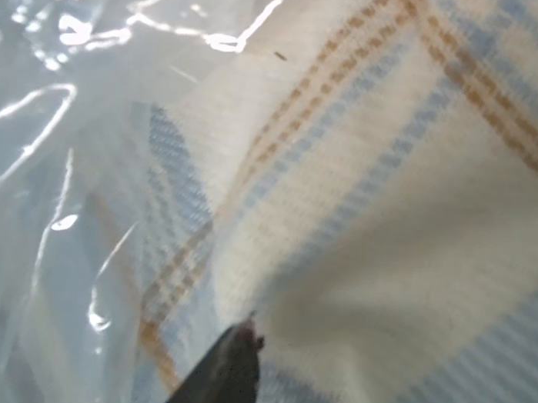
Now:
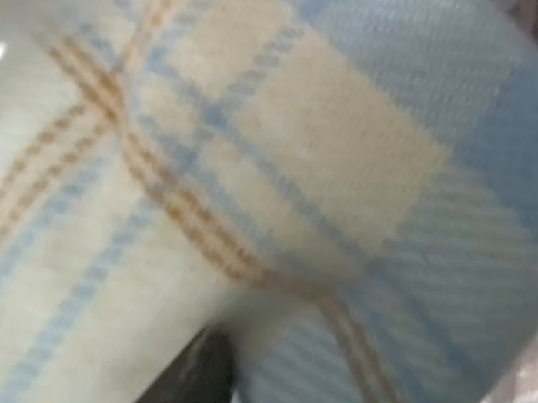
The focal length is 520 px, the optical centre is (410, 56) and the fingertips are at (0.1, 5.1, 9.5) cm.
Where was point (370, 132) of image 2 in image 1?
out of view
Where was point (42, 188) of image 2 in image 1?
[351, 66]
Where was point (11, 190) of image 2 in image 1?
[323, 66]
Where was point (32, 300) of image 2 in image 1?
[342, 162]
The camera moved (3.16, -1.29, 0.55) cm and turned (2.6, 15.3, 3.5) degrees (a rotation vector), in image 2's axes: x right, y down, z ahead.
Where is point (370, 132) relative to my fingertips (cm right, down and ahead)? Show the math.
Match in image 1: out of view, so can't triangulate
Depth: about 10.2 cm
Right of the camera = (x - centre x) * depth / focal length = (370 - 410) * 10.2 / 520 = -0.8 cm
Down from the camera = (y - centre y) * depth / focal length = (132 - 56) * 10.2 / 520 = 1.5 cm
Offset = (right, down, depth) - fingertips = (-0.8, 1.5, 10.2) - (0.1, 5.1, 9.5) = (-0.9, -3.6, 0.7) cm
Between the fingers? no
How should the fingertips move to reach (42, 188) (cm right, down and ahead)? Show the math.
Match in image 1: (351, 66)
Lens distortion: small
Corrected for the turn = (351, 66) rotated by (-2.6, -15.3, -3.5) degrees = (204, 100)
Shift in x = 204 - 42 = 162 px
Pixels from centre = 204 - 410 = -206 px
Depth = (focal length * move right - pixels from centre * move ahead) / shift = (520 * 3.16 - (-206) * 0.55) / 162 = (1643.2 - (-113.3)) / 162 = 1756.5 / 162 = 10.8 cm
Right of the camera: about -7.7 cm
Down from the camera: about 2.6 cm
Offset = (right, down, depth) - fingertips = (-7.7, 2.6, 10.8) - (0.1, 5.1, 9.5) = (-7.8, -2.5, 1.3) cm
Between the fingers? no
